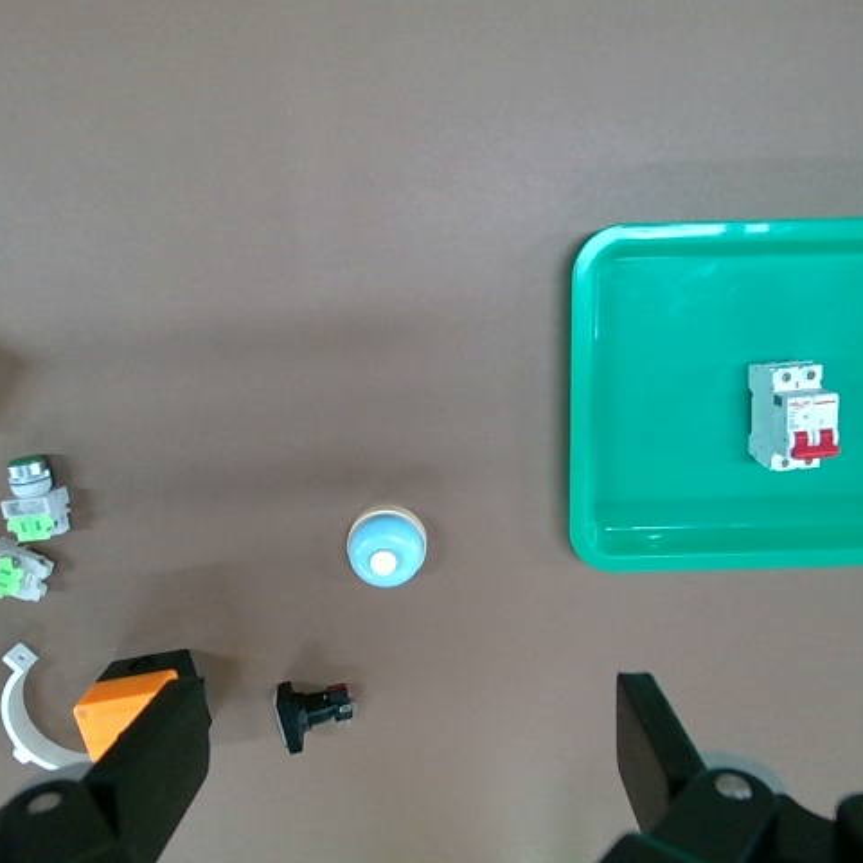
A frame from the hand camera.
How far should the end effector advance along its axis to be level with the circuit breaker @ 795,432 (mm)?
318
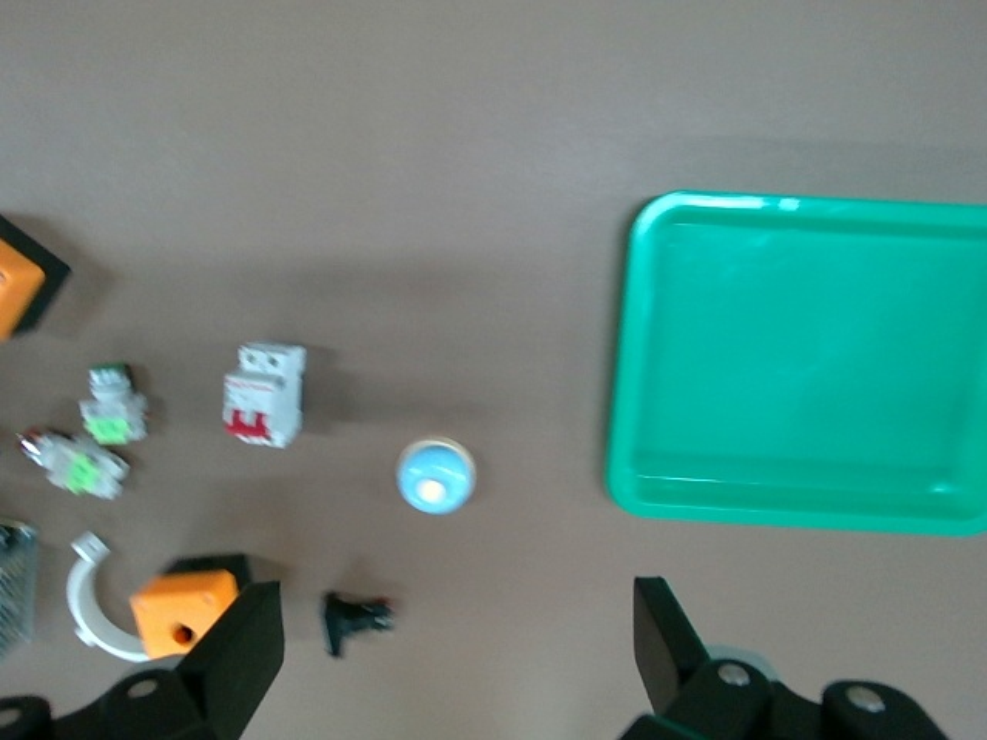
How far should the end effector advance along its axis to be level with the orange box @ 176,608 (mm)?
315
